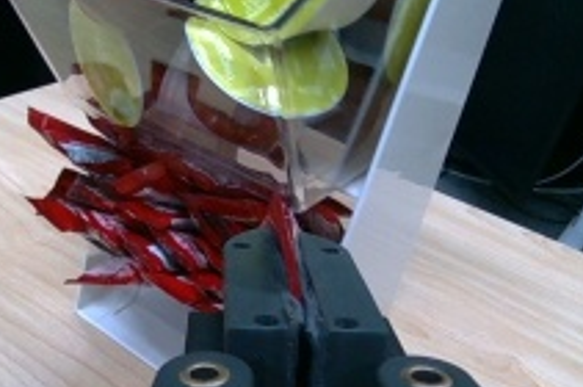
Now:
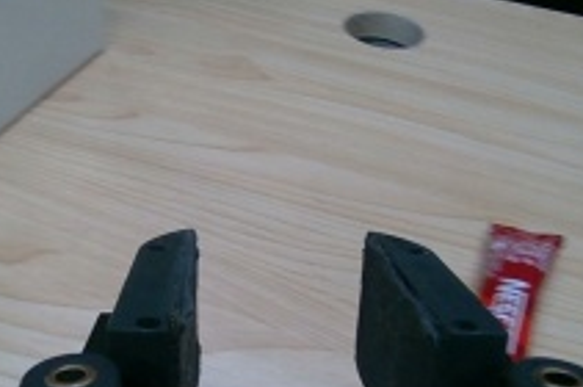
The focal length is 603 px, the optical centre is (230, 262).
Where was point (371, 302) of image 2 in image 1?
out of view
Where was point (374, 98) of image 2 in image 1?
out of view
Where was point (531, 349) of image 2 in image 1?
out of view
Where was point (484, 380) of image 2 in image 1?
on the gripper
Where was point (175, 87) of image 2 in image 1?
hidden
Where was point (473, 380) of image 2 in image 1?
on the gripper
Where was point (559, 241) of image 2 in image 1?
out of view
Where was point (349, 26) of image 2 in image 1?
out of view
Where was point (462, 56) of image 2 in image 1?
out of view
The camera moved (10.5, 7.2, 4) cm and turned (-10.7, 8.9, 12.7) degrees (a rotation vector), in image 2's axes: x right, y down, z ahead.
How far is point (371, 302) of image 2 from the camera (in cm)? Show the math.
Match in image 1: out of view, so can't triangulate
Estimated depth ≈ 10.0 cm
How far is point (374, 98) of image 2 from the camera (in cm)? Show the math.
Match in image 1: out of view, so can't triangulate
Estimated depth ≈ 31.6 cm
